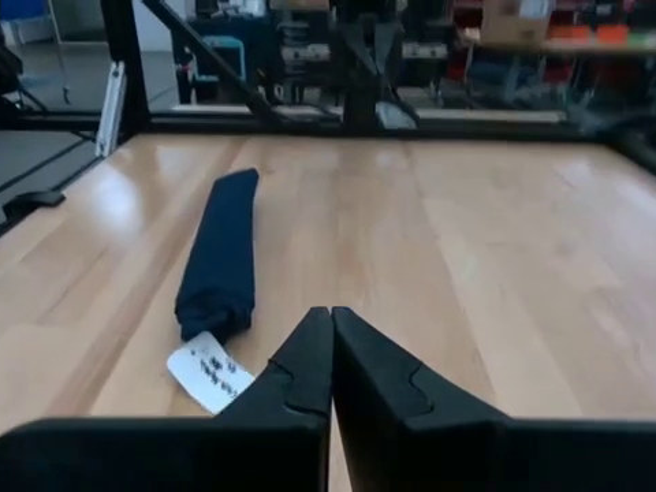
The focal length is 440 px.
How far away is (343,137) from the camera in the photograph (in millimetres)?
675

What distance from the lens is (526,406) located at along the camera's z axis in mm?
256

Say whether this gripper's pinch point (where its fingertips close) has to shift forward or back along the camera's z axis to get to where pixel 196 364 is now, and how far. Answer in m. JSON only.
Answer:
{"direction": "forward", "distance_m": 0.154}

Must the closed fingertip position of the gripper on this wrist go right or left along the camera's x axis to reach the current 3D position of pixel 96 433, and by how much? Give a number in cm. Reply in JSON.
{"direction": "left", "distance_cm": 1.9}

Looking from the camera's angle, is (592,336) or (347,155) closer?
(592,336)

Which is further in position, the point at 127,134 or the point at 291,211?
the point at 127,134

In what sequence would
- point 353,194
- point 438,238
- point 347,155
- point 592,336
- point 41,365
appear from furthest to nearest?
point 347,155
point 353,194
point 438,238
point 592,336
point 41,365

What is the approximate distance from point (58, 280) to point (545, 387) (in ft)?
1.146

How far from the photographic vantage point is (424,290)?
1.134 ft

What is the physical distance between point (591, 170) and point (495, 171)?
12.4cm

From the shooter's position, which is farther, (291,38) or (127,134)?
(127,134)

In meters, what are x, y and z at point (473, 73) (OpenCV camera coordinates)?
(1.066, -1.281, 3.367)

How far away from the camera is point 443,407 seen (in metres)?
0.062

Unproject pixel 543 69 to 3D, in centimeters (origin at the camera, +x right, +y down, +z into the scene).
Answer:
(160.8, -133.4, 345.9)

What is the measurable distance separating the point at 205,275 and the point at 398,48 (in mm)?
307

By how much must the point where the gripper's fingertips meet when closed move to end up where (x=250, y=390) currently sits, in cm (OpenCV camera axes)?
(-1.3, 0.2, -4.5)

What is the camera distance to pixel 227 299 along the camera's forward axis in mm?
281

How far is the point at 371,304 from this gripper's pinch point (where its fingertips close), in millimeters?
223

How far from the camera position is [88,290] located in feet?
1.055

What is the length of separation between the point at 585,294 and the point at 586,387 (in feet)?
0.341

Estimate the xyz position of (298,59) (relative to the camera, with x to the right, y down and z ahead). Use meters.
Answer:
(-0.033, -0.199, 0.470)

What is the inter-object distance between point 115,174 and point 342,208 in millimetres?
282

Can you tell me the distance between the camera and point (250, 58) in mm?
2184

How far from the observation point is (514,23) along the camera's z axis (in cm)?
261.8

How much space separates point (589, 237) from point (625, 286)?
3.07 inches

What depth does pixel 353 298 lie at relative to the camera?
333mm

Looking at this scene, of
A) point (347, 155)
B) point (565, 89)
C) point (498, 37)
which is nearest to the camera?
point (347, 155)
